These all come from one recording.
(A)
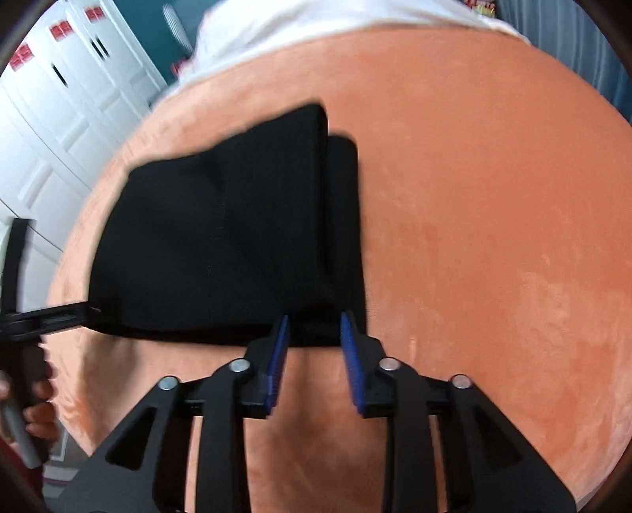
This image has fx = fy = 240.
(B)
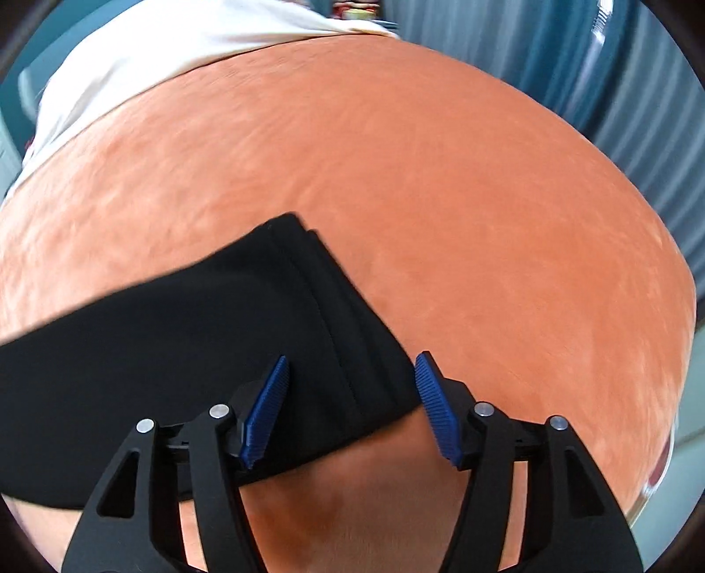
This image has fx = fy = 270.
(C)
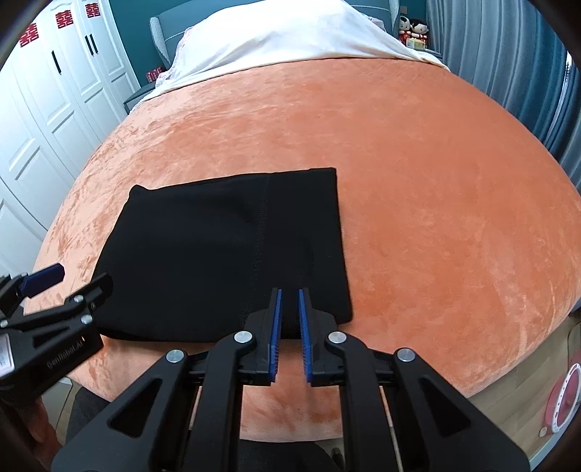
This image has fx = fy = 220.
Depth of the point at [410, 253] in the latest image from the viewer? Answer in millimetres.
219

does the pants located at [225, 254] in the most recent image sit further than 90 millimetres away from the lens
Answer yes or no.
Yes

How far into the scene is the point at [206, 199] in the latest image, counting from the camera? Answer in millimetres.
242

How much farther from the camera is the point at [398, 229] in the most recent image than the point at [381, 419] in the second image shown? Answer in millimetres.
116

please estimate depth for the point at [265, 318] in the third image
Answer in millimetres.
93

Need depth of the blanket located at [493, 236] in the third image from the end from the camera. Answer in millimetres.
141

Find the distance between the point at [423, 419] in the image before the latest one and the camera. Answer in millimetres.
127

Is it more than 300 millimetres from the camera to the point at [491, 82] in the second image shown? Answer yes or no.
Yes

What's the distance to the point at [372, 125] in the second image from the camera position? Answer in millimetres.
269

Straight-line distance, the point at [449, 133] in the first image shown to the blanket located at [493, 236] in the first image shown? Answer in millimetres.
131

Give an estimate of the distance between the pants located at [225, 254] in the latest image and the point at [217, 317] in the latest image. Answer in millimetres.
59

